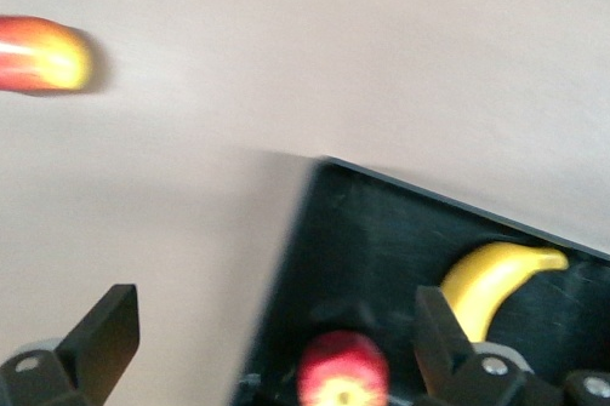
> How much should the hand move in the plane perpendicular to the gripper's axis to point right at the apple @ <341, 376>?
3.6 cm right, 13.4 cm down
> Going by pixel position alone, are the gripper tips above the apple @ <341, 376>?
yes
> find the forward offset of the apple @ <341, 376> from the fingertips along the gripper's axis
17.2 cm
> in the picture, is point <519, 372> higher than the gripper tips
no
